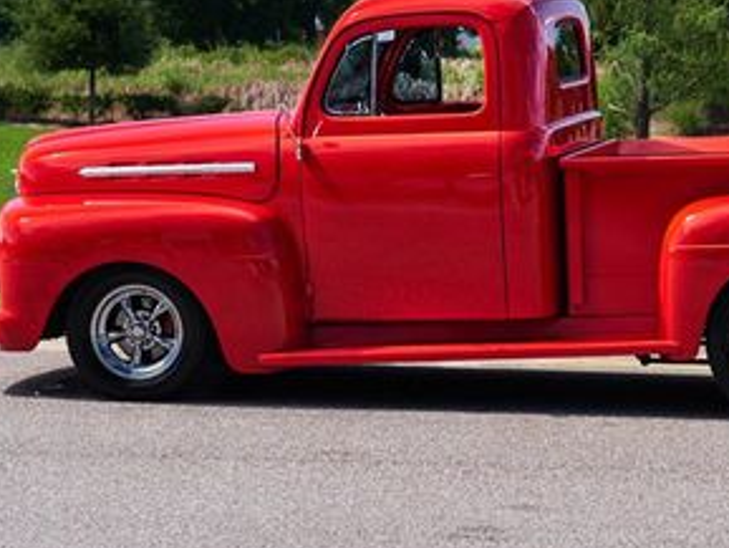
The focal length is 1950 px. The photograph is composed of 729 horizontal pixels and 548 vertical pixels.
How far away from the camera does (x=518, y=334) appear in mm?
9506

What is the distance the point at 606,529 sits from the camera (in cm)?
707

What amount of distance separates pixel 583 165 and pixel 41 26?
41033 millimetres

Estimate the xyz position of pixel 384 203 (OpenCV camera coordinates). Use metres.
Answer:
(0.10, -0.34, 9.56)

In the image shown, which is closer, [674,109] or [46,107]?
[674,109]

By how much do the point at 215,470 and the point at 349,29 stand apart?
103 inches

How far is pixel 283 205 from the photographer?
977 cm

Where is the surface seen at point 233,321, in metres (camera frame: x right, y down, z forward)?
(-0.64, 0.24, 9.75)

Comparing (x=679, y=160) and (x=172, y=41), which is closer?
(x=679, y=160)

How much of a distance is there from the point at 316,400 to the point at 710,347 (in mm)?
2121

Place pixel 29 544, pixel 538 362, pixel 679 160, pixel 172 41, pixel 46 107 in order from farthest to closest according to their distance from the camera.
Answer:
1. pixel 172 41
2. pixel 46 107
3. pixel 538 362
4. pixel 679 160
5. pixel 29 544

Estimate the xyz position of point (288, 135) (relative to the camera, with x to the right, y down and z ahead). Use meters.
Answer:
(-0.38, -0.70, 9.84)

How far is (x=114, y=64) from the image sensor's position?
49.2 m

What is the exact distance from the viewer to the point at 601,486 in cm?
781

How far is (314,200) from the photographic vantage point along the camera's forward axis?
9702mm

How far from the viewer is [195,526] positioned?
7250 millimetres

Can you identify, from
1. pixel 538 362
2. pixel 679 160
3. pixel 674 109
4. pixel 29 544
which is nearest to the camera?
pixel 29 544

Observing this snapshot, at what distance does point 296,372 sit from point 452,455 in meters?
2.57

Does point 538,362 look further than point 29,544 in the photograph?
Yes

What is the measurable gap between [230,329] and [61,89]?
41693mm

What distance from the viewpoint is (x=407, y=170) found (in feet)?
31.2

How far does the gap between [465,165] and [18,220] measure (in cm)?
238

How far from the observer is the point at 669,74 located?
34525 mm
